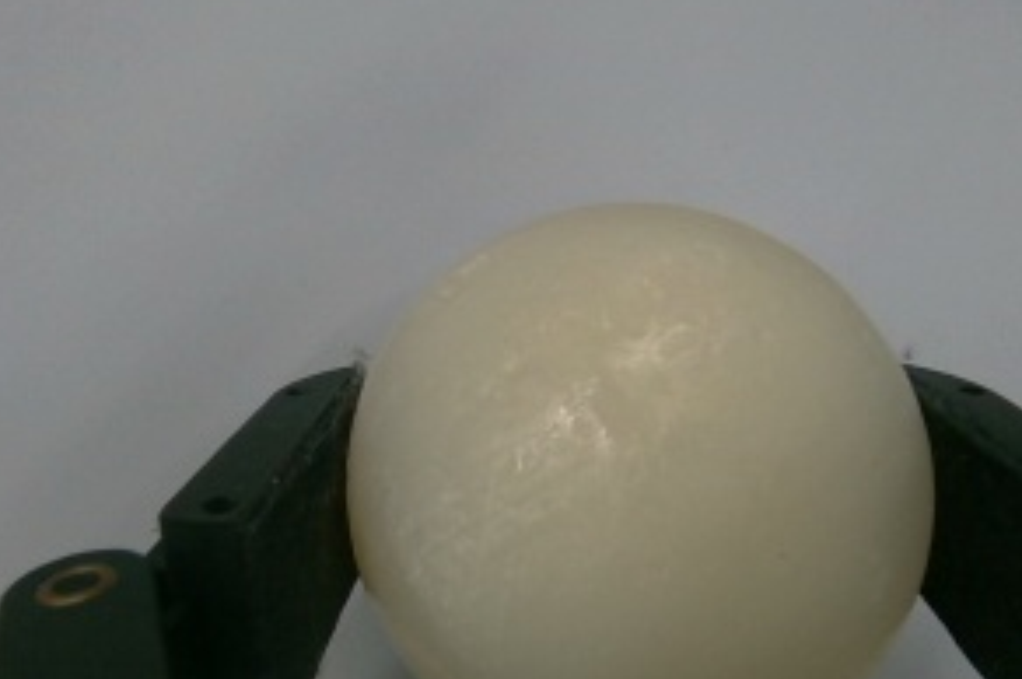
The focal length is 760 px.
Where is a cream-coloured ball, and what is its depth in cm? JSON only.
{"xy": [642, 467], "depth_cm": 7.1}
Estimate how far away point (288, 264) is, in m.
0.143
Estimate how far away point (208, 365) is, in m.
0.135
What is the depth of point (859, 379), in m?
0.077
